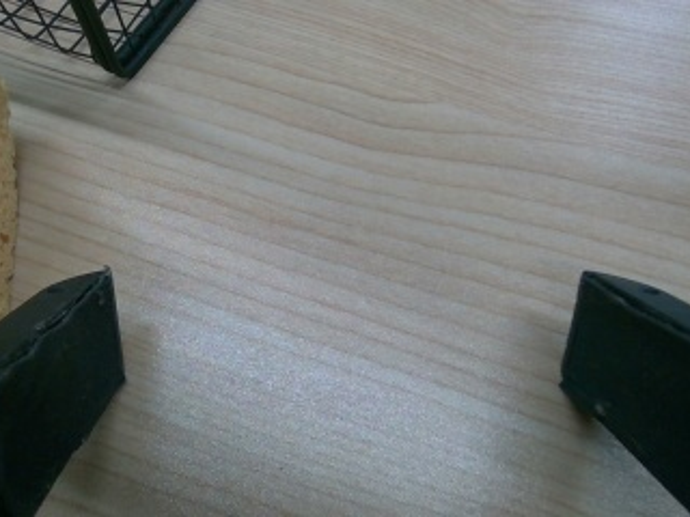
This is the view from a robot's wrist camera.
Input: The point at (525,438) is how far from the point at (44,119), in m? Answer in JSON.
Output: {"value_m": 0.14}
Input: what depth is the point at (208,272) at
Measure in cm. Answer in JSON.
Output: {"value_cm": 10}
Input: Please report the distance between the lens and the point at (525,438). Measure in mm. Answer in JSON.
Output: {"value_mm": 94}
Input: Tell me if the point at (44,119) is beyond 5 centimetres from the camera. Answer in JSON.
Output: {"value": true}
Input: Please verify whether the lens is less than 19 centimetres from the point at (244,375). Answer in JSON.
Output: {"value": true}
